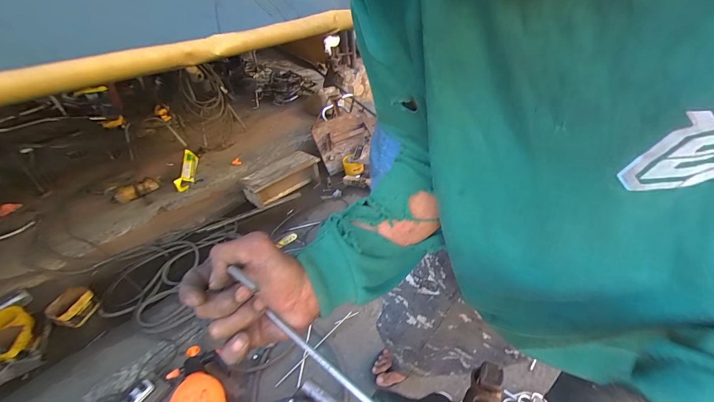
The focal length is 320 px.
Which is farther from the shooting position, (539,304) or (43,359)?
(43,359)

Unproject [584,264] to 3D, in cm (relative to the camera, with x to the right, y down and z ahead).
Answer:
(16.1, 4.5, 22.8)

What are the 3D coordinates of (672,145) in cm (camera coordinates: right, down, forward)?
(14.0, -2.5, 14.3)

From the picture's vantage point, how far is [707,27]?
116 millimetres

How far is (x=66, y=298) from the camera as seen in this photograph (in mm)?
1210

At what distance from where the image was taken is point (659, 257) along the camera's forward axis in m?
0.199

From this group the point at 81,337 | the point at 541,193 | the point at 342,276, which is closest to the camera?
the point at 541,193

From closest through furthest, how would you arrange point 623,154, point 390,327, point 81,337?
point 623,154 < point 390,327 < point 81,337

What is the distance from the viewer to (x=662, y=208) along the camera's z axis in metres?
0.177

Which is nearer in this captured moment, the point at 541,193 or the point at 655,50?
the point at 655,50

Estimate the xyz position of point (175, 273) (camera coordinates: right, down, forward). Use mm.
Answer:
(-786, 315, 1394)

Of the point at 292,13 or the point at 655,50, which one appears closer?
the point at 655,50

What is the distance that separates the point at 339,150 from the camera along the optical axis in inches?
76.01

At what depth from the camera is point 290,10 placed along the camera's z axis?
3.377ft

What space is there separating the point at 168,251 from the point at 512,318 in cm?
156.2

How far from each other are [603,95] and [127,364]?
52.14 inches

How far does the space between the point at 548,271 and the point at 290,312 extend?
20.8 cm

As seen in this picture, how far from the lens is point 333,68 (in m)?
2.169

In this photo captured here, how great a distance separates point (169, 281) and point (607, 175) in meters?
1.541

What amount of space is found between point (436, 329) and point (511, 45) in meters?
0.470

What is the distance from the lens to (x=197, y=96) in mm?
1799

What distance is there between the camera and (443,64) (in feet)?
0.668

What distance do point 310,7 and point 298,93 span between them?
152.3 centimetres
